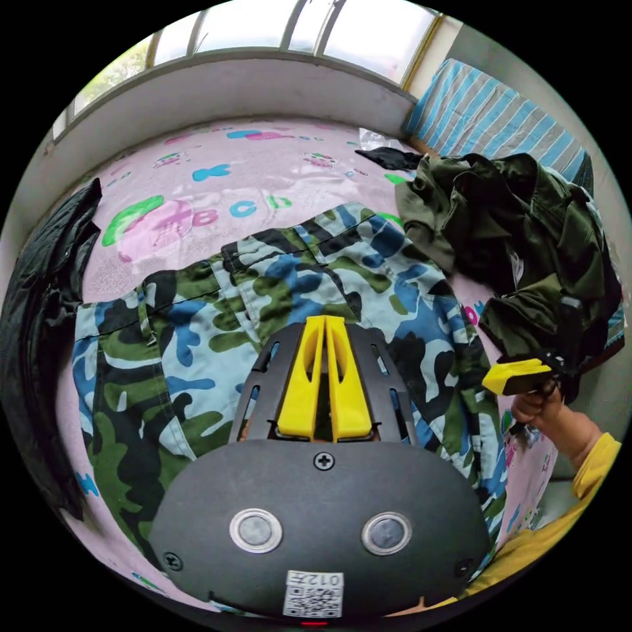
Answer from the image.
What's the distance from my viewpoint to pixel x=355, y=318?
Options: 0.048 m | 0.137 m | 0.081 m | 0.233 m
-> 0.233 m
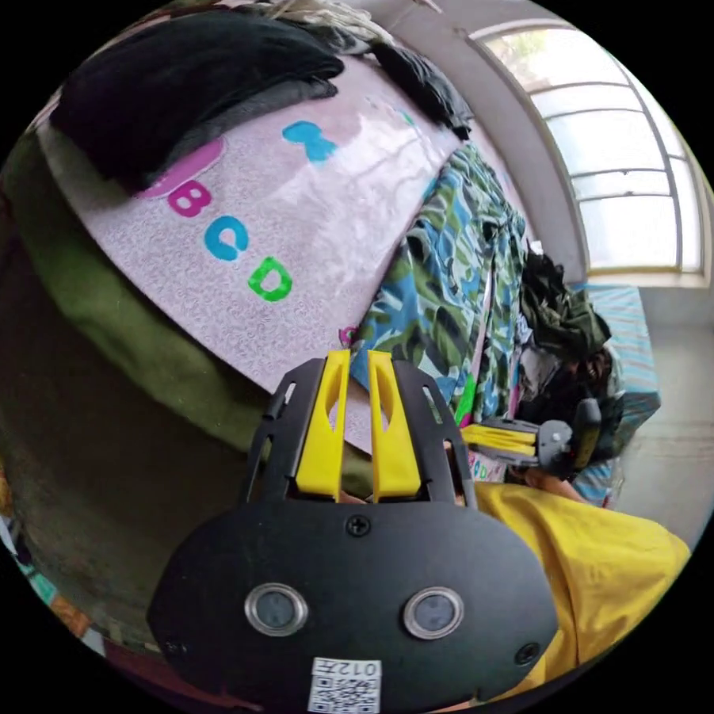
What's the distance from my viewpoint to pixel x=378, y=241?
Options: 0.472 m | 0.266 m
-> 0.266 m
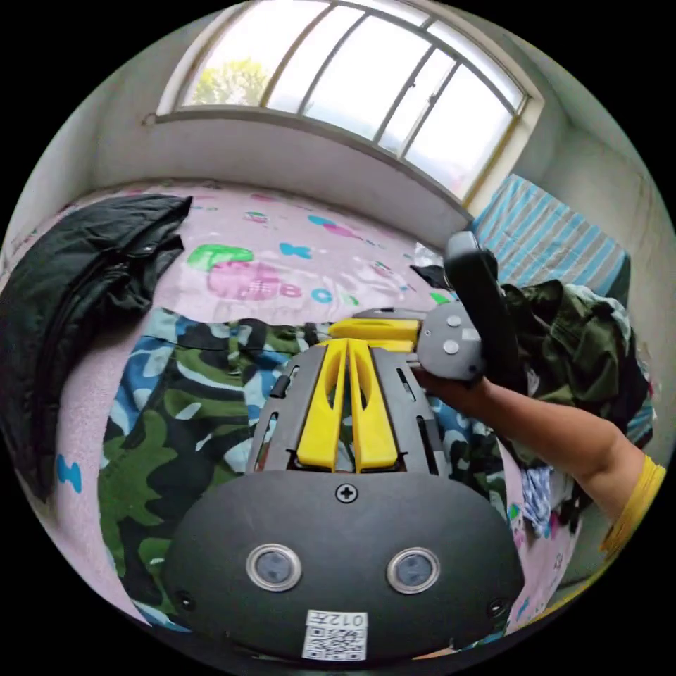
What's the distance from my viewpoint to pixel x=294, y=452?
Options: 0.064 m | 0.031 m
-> 0.064 m
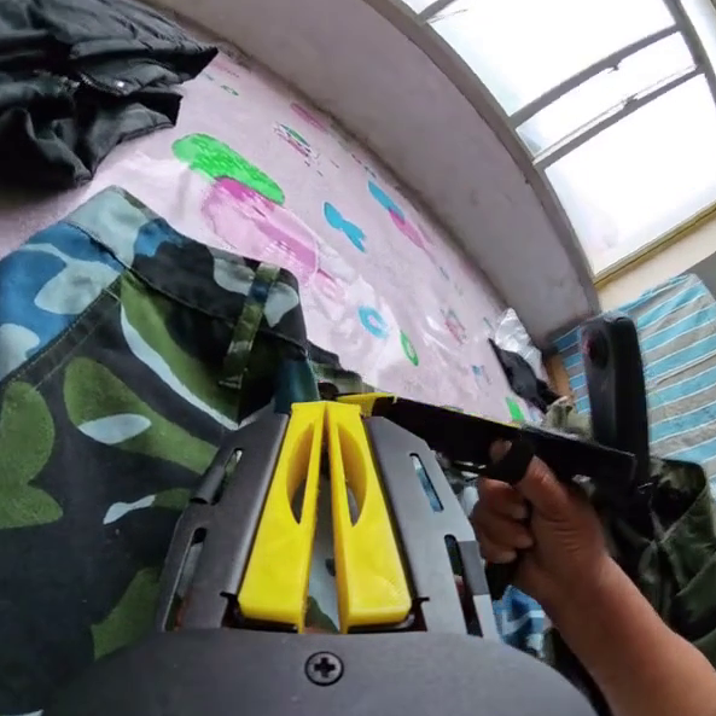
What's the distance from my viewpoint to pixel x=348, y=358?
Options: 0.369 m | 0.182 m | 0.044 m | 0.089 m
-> 0.369 m
